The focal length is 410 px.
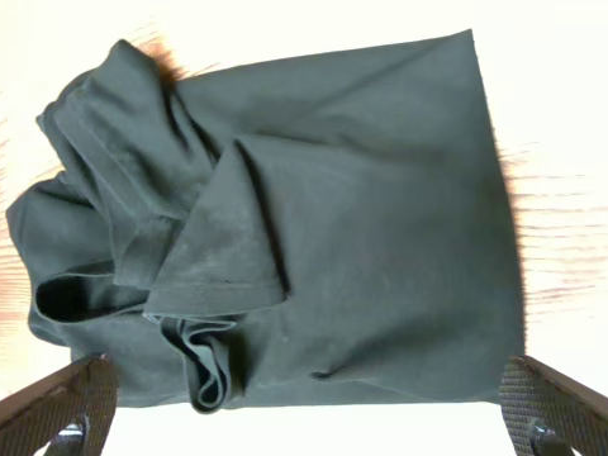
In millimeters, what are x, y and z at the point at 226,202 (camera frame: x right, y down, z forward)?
(-46, -16, 246)

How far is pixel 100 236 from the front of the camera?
29.4 centimetres

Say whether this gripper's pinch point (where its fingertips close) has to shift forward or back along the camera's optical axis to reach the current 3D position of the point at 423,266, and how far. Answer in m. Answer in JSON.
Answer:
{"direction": "forward", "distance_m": 0.139}

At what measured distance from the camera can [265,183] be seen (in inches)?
9.84

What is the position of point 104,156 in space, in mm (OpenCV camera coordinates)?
(-126, -45, 259)

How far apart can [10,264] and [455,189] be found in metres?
0.40

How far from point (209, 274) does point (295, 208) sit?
6.5 cm

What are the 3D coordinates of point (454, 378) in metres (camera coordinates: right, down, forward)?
(0.090, 0.090, 0.246)

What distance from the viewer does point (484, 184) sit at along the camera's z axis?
0.723 feet

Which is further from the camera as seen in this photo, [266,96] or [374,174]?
[266,96]

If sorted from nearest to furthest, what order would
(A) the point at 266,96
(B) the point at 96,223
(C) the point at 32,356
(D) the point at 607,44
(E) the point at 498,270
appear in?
(D) the point at 607,44 → (E) the point at 498,270 → (A) the point at 266,96 → (B) the point at 96,223 → (C) the point at 32,356

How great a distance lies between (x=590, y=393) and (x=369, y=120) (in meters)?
0.19

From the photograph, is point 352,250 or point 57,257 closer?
point 352,250

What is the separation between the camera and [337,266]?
0.25m

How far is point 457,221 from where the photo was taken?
22.7 centimetres

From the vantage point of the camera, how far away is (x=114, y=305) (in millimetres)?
286

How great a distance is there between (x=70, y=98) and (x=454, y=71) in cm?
23.3

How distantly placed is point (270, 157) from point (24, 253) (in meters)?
0.21

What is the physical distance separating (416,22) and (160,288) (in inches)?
8.16

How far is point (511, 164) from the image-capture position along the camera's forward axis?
0.706ft

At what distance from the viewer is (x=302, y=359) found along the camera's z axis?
25.9 cm

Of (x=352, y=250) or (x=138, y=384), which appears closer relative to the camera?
(x=352, y=250)

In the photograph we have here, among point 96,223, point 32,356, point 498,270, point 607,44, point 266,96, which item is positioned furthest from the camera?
point 32,356

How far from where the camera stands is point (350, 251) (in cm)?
24.3

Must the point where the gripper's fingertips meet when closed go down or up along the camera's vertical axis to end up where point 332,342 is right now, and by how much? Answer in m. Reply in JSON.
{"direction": "down", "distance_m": 0.036}

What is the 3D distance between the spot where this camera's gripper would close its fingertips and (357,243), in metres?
0.15

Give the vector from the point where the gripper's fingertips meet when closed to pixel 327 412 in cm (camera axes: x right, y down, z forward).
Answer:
(1.7, 10.1, 20.7)
